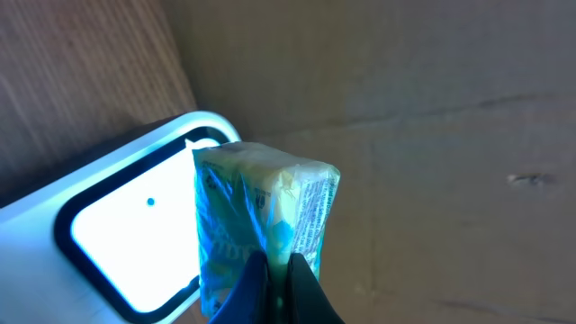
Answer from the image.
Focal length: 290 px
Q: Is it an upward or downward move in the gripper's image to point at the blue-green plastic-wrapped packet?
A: up
